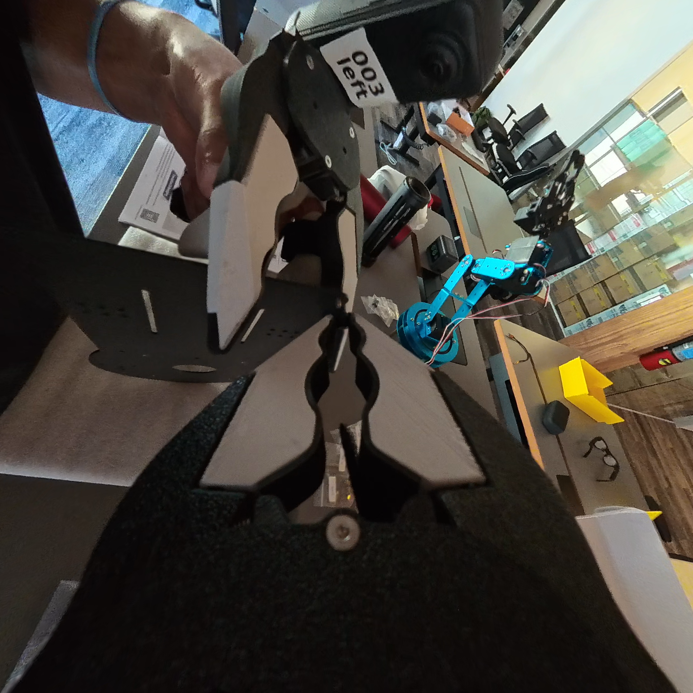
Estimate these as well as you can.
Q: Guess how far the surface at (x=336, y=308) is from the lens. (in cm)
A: 15.7 centimeters or so.
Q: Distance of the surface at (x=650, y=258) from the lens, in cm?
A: Around 324.7 centimeters.
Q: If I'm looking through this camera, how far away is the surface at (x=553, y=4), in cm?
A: Roughly 472.2 centimeters from the viewpoint.
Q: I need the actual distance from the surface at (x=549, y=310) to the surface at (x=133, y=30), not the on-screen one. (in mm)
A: Best guess: 4791 millimeters.
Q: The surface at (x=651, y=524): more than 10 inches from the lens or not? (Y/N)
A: Y
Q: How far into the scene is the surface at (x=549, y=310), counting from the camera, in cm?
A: 397.4 centimeters or so.
